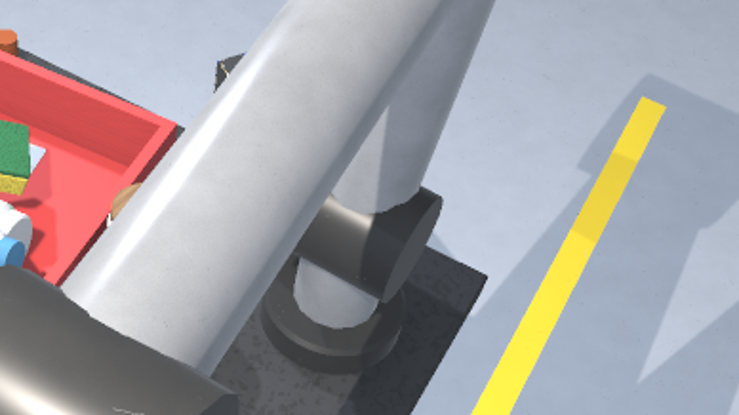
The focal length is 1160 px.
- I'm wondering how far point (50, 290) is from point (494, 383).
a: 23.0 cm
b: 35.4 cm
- b
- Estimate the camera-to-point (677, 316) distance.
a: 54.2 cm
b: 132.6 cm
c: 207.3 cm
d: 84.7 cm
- c
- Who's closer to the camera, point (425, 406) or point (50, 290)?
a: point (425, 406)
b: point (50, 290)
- b
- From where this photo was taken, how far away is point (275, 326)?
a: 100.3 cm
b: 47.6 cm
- a
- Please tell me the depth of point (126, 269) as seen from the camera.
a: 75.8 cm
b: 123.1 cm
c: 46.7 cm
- c
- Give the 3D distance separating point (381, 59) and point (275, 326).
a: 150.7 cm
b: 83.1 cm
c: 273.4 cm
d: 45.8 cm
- d
